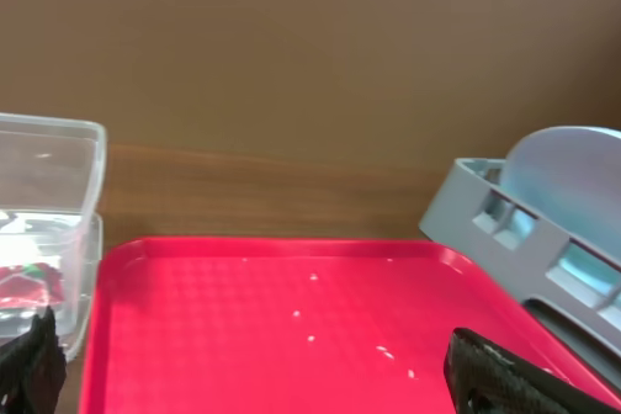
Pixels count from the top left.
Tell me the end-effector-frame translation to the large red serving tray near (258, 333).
right 0.3 cm; down 16.3 cm; forward 17.6 cm

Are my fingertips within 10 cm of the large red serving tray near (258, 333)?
no

